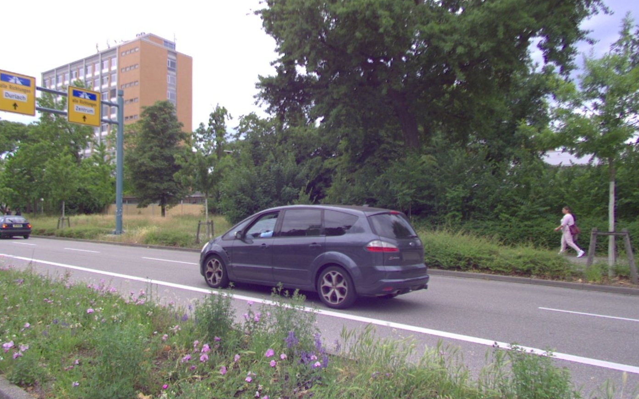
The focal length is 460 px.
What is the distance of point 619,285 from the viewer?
406 inches

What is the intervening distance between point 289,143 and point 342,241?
30.9 m

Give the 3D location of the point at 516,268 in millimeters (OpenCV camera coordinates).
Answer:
(4766, 1652, 11770)

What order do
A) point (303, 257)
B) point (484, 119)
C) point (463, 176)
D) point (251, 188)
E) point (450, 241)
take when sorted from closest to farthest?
1. point (450, 241)
2. point (303, 257)
3. point (463, 176)
4. point (484, 119)
5. point (251, 188)

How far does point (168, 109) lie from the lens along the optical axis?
4106 cm

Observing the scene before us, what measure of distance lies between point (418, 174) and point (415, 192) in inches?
32.8

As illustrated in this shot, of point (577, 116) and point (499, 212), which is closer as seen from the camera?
point (577, 116)

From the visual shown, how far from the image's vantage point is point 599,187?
1682 cm

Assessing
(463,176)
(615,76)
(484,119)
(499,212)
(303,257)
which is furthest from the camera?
(484,119)

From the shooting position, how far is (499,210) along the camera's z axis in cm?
1825

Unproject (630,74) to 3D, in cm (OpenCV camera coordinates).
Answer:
(628, -248, 1002)

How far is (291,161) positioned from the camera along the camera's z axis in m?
33.4

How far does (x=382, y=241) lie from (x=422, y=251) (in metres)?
0.62

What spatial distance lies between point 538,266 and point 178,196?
108 feet

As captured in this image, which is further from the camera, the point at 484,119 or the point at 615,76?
the point at 484,119

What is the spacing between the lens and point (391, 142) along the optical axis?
32.8 meters

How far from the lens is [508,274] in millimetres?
11591

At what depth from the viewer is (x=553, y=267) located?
11.1m

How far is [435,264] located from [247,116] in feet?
105

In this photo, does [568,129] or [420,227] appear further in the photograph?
[568,129]

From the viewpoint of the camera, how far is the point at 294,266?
763 cm

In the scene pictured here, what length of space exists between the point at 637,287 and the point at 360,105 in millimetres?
15578

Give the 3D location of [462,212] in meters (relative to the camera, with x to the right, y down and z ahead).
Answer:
(5.75, 0.51, 19.34)
